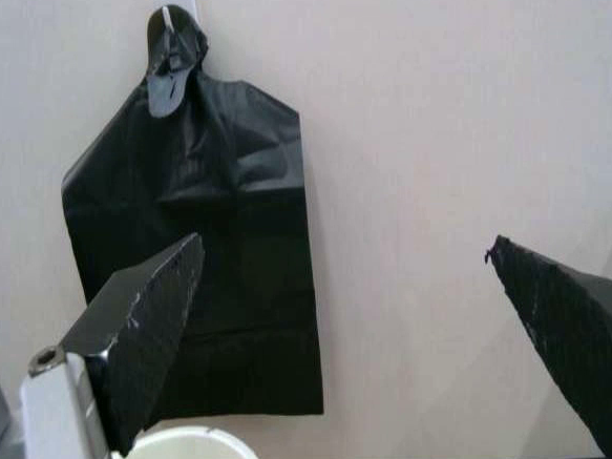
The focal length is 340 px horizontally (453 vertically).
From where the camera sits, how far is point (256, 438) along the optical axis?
1.883ft

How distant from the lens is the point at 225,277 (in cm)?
45.8

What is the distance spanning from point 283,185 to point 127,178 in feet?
0.658

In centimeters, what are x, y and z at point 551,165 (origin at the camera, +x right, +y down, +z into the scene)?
(32.9, -6.4, 45.0)

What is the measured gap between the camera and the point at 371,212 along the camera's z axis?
0.478 meters

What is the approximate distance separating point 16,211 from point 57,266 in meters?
0.081

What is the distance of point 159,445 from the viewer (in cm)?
40.4

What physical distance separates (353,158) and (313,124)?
6.4 cm

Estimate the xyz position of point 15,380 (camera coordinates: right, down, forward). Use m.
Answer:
(-0.497, 0.194, 0.575)

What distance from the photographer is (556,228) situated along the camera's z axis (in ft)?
1.531

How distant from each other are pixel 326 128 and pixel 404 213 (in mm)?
140

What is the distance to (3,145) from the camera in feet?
1.599

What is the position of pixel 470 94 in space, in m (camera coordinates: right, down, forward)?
(0.213, -0.131, 0.439)

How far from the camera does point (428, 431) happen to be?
546 mm

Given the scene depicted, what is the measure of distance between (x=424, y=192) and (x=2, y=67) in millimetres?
589

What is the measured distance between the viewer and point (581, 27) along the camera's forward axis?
415 mm

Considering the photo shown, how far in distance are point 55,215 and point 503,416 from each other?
731mm

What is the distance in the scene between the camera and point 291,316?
45.2 cm
